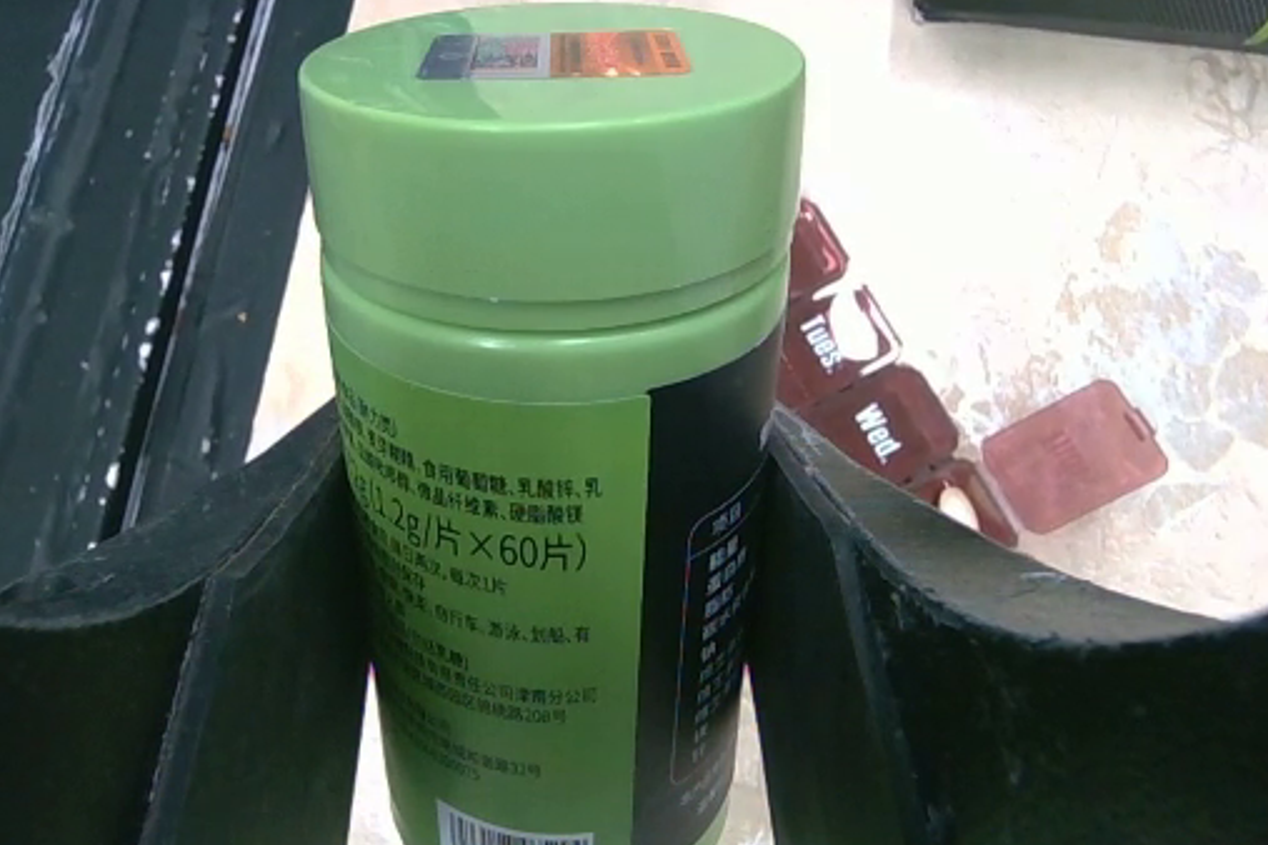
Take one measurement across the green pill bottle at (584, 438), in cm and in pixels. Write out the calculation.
True size ≈ 4.3 cm
Endpoints: (343, 438), (764, 438)
Size in pixels = 764 − 343 = 421 px
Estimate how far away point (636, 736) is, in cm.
10.7
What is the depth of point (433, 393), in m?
0.088
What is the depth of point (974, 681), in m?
0.062
